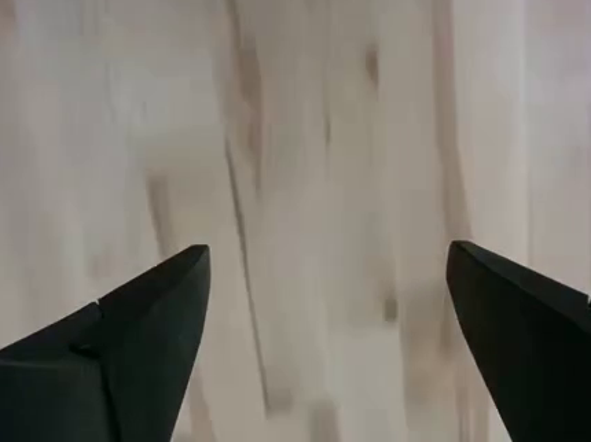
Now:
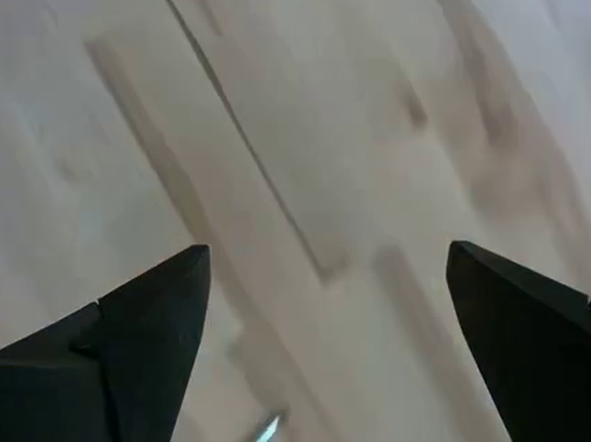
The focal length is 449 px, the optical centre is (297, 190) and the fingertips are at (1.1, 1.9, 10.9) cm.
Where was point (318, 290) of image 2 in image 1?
[261, 417]
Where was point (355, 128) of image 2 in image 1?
[338, 307]
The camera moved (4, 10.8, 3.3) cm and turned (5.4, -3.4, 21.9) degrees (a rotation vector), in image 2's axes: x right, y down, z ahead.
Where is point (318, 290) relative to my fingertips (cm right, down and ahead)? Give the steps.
Match in image 1: (261, 417)
Lens distortion: small
Without the rotation = (261, 417) rotated by (-5.4, 3.4, -21.9) degrees = (386, 464)
Parallax in y = 464 - 290 = 174 px
Pixels from centre = 464 - 190 = 274 px
Depth = (focal length × move down - pixels from centre × move ahead) / parallax = (449 × 10.8 - 274 × 3.3) / 174 = (4849.2 - 904.2) / 174 = 3945 / 174 = 22.7 cm
Right of the camera = (x - centre x) × depth / focal length = (318 - 297) × 22.7 / 449 = 1.1 cm
Down from the camera = (y - centre y) × depth / focal length = (290 - 190) × 22.7 / 449 = 5.1 cm
From the fingertips = (right, down, depth) - fingertips = (1.1, 5.1, 22.7) - (1.1, 1.9, 10.9) = (0.0, 3.2, 11.8) cm
Between the fingers? no
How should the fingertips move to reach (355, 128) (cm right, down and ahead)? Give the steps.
Match in image 1: (338, 307)
Lens distortion: small
Without the rotation = (338, 307) rotated by (-5.4, 3.4, -21.9) degrees = (417, 324)
Parallax in y = 324 - 128 = 196 px
Pixels from centre = 324 - 190 = 134 px
Depth = (focal length × move down - pixels from centre × move ahead) / parallax = (449 × 10.8 - 134 × 3.3) / 196 = (4849.2 - 442.2) / 196 = 4407 / 196 = 22.5 cm
Right of the camera = (x - centre x) × depth / focal length = (355 - 297) × 22.5 / 449 = 2.9 cm
Down from the camera = (y - centre y) × depth / focal length = (128 - 190) × 22.5 / 449 = -3.1 cm
From the fingertips = (right, down, depth) - fingertips = (2.9, -3.1, 22.5) - (1.1, 1.9, 10.9) = (1.8, -5.0, 11.6) cm
Between the fingers? no
